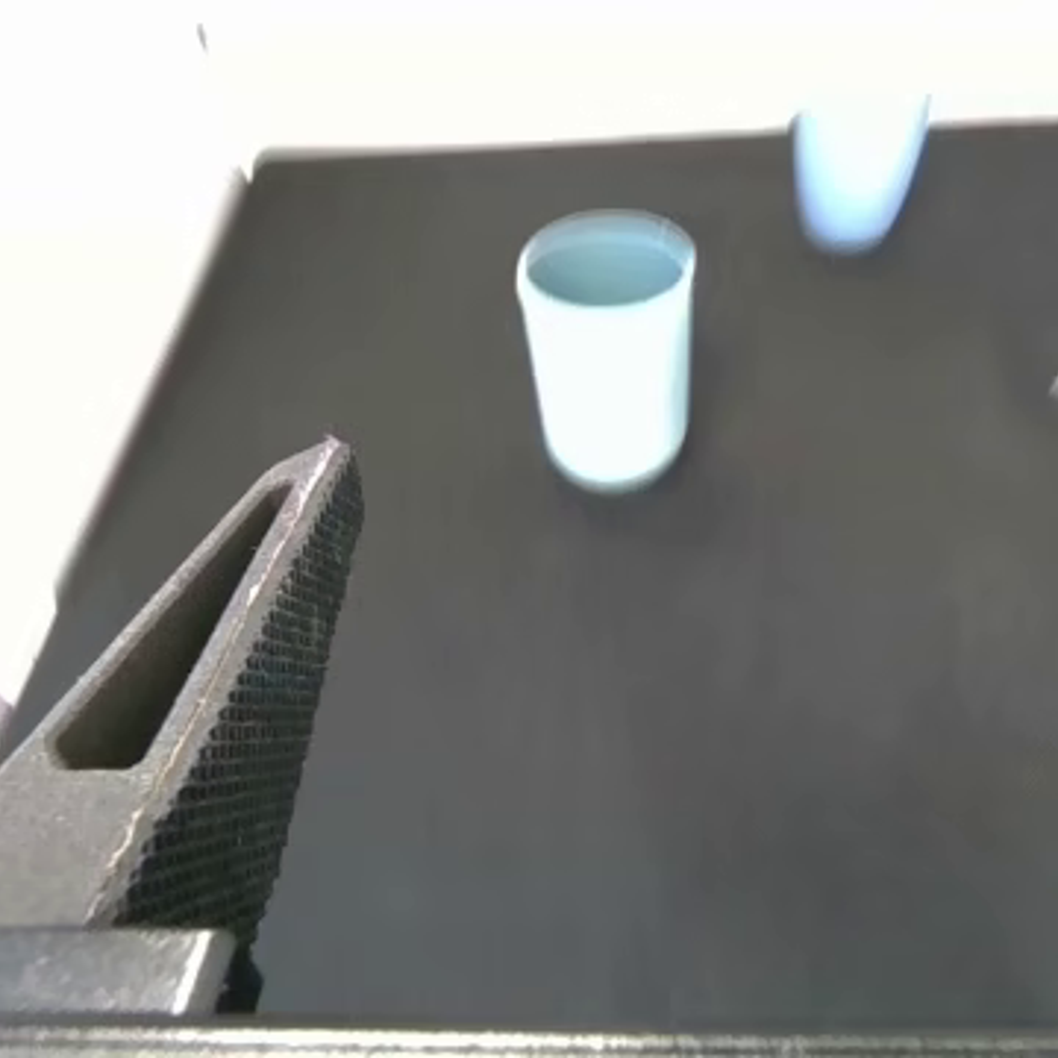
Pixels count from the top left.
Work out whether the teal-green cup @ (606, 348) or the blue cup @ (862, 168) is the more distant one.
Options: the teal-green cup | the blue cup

the blue cup

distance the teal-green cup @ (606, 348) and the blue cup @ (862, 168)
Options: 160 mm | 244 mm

244 mm

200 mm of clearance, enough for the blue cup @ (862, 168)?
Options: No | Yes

Yes

